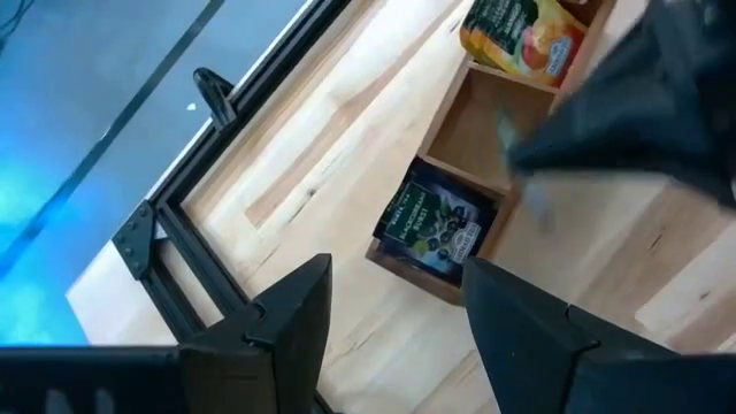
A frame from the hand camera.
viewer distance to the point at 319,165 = 35.7 cm.
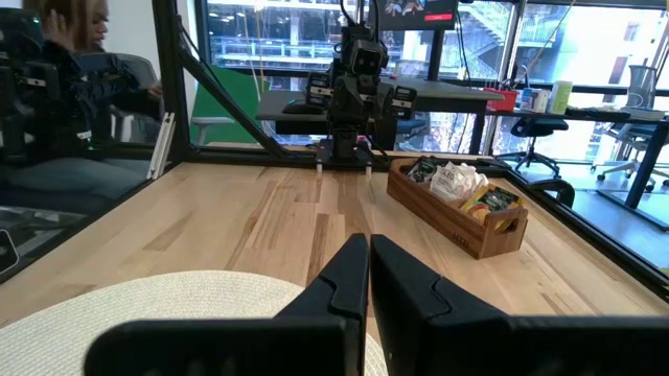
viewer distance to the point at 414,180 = 57.5 cm.
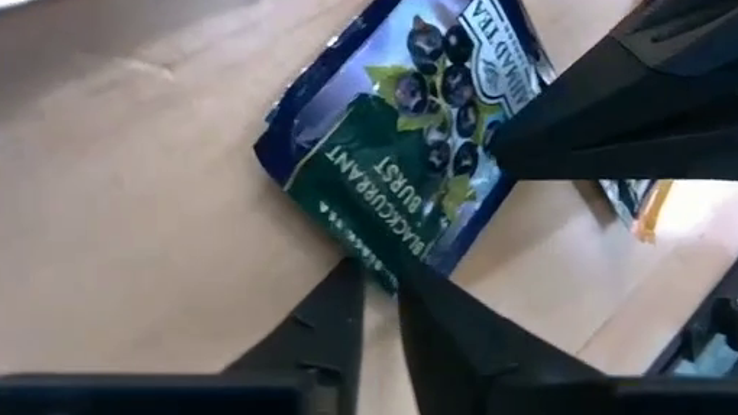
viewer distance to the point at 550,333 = 15.7 cm.
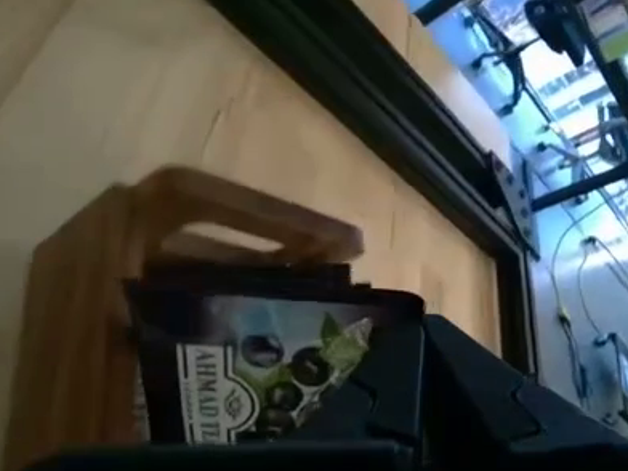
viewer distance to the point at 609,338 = 314.3 cm.
